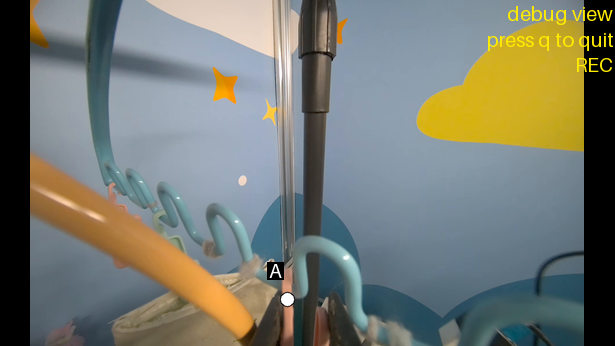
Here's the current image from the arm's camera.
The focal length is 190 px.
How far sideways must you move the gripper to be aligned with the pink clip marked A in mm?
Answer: left by 7
